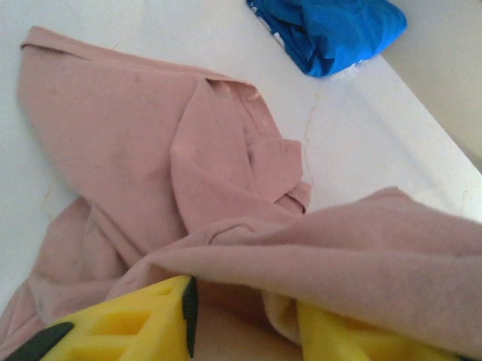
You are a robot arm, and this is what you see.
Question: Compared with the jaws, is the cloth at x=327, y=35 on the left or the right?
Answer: In the photo, the cloth at x=327, y=35 is found to the right of the gripper.

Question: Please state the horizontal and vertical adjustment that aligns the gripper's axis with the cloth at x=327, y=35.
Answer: To center the cloth at x=327, y=35 on the tool axis, the gripper moves 0.107 meters right and 0.076 meters up.

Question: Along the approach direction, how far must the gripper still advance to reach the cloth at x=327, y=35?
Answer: The cloth at x=327, y=35 lies ahead of the gripper tips, along the gripper axis, by 0.356 meters.

